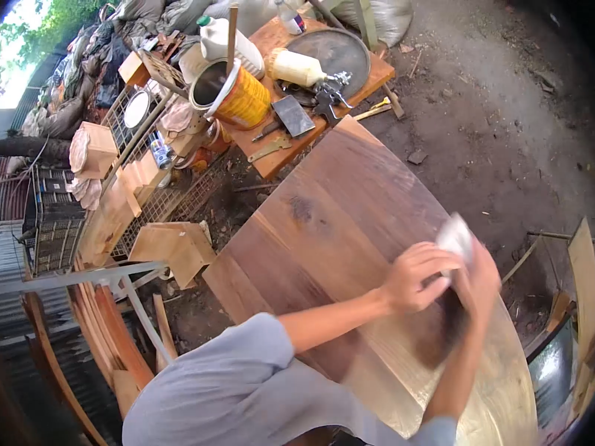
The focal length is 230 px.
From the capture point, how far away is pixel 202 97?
723 mm

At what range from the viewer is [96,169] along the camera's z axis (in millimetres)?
664

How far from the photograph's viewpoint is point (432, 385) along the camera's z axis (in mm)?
356

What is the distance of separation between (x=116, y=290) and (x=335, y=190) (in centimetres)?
200.5

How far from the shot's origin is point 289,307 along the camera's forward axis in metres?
0.492

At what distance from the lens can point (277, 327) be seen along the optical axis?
1.027ft

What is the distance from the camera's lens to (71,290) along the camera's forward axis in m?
1.492

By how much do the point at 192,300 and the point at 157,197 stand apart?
928mm

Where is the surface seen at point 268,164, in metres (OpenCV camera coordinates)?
(-0.083, -0.172, 0.653)

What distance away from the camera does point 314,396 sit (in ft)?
0.874

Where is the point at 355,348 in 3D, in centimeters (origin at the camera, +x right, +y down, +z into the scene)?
(13.0, 27.1, 43.3)

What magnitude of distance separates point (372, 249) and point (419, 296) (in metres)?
0.147

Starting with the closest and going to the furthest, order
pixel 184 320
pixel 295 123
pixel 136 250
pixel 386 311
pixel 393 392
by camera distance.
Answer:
1. pixel 386 311
2. pixel 393 392
3. pixel 295 123
4. pixel 136 250
5. pixel 184 320

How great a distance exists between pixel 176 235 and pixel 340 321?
149.7cm

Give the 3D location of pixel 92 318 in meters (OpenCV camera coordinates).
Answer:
(-2.020, 0.928, 1.420)

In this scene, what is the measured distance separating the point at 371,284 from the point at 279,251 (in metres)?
0.208

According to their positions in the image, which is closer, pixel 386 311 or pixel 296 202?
pixel 386 311

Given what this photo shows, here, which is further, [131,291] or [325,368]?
[131,291]

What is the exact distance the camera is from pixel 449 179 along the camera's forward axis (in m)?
1.096

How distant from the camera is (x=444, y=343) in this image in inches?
13.89

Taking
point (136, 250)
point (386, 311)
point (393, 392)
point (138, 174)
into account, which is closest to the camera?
point (386, 311)

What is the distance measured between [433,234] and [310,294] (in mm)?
283

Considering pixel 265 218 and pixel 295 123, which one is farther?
pixel 295 123
